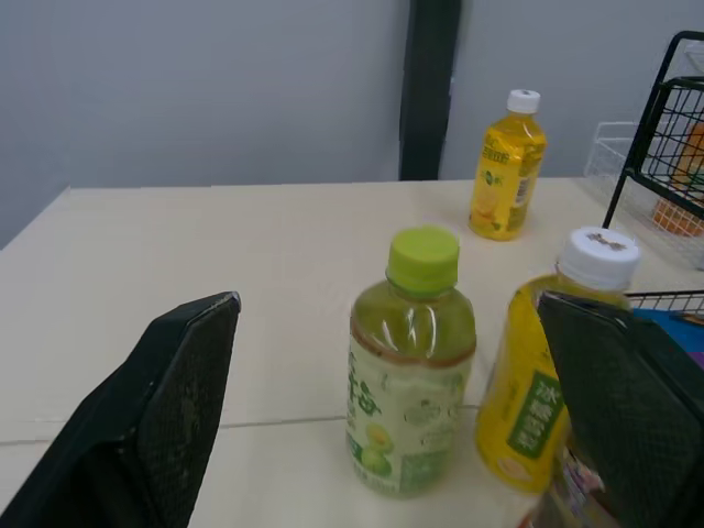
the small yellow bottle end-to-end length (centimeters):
15.9
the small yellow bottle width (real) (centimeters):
6.3
